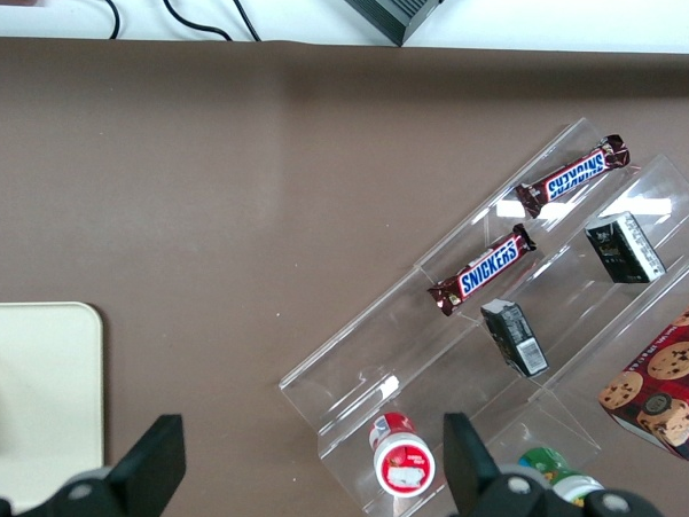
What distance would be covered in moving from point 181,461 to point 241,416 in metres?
0.487

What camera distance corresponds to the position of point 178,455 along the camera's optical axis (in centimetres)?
13.6

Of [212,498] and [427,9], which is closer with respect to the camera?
[427,9]

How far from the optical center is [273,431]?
596 millimetres

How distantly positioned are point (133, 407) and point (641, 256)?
612 mm

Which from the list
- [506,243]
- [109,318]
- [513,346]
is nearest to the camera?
[513,346]

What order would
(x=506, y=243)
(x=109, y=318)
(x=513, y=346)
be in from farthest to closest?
1. (x=109, y=318)
2. (x=506, y=243)
3. (x=513, y=346)

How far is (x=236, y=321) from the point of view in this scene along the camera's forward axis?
23.44 inches

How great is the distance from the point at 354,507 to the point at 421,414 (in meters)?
0.154

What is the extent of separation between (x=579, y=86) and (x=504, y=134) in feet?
0.406

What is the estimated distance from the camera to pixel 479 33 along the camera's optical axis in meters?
0.625

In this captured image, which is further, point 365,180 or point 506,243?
point 365,180

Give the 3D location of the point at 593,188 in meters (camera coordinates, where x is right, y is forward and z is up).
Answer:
(0.317, 0.584, 0.089)

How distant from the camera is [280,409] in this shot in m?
0.596

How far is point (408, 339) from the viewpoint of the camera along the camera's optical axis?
0.593 metres

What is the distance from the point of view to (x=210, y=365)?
0.595 metres

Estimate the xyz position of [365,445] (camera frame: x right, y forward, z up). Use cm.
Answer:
(2.4, 53.8, -22.1)

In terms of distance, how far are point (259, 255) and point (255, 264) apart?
0.53 inches

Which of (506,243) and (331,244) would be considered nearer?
(506,243)

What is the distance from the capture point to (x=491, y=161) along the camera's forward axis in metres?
0.614

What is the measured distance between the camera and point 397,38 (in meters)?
0.603

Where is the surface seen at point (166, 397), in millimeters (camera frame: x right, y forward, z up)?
(-232, 595, -181)

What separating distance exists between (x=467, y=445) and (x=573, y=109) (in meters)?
0.630
